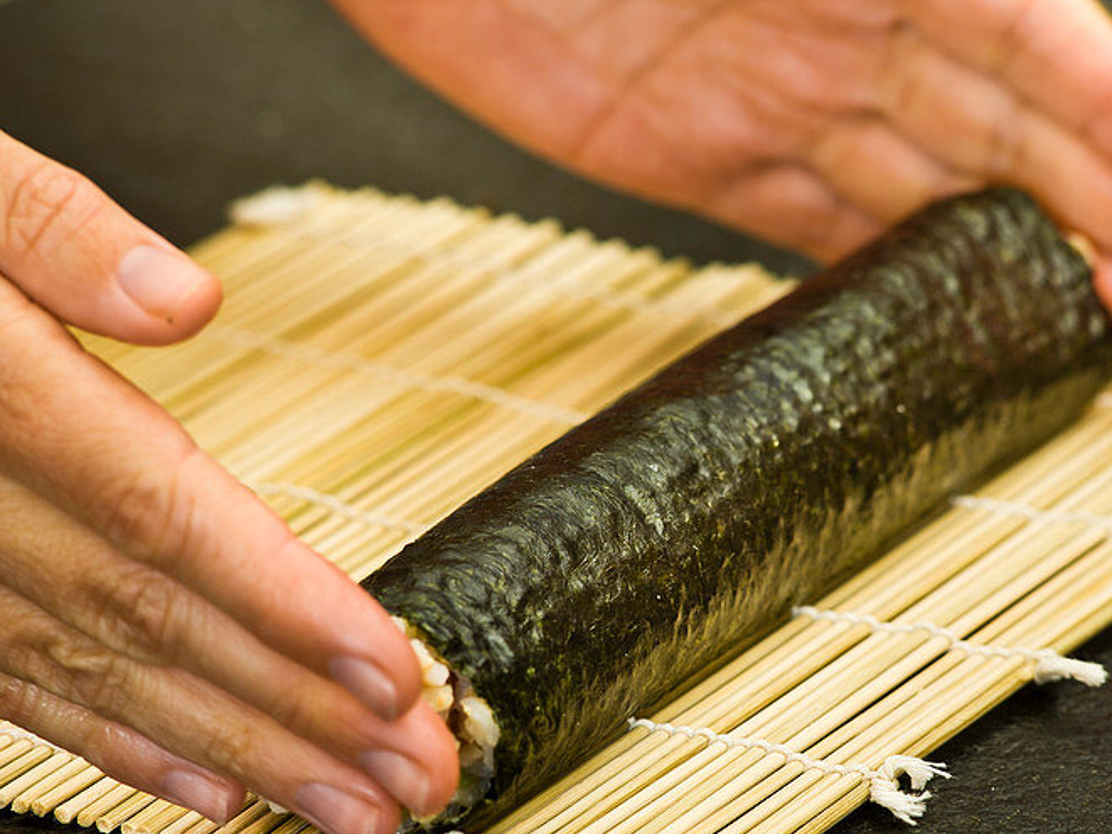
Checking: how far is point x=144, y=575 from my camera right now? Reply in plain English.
Close to 23.4 inches.
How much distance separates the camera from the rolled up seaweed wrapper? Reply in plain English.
The rolled up seaweed wrapper sits about 25.7 inches away.
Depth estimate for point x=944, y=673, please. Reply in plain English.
It's about 25.8 inches away.
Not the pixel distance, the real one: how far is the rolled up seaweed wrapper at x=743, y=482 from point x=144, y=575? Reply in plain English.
Just about 5.0 inches.
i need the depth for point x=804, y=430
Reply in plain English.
Estimated at 26.3 inches.
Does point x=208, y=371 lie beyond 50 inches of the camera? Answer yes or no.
no
